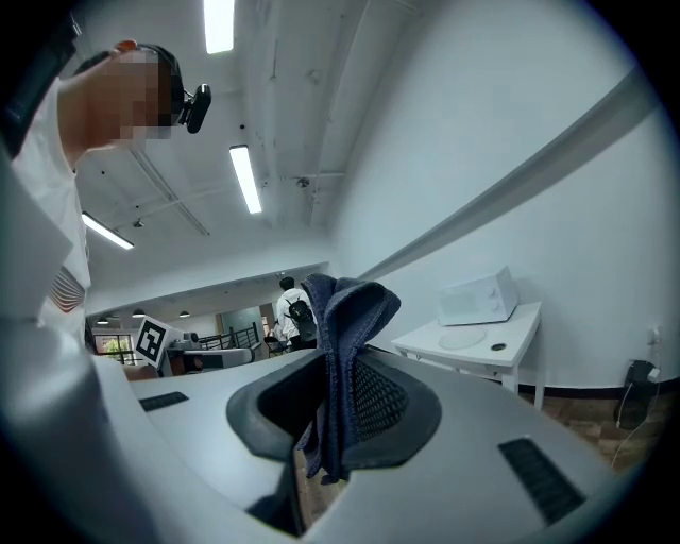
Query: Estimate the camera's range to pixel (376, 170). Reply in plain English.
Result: Pixel (376, 170) is at a depth of 1.70 m.
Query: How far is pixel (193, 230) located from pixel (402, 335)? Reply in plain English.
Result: distance from pixel (193, 230) to pixel (402, 335) is roughly 4.67 m
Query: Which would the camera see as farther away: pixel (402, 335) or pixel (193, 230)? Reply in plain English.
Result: Between pixel (402, 335) and pixel (193, 230), the more distant from the lens is pixel (193, 230).
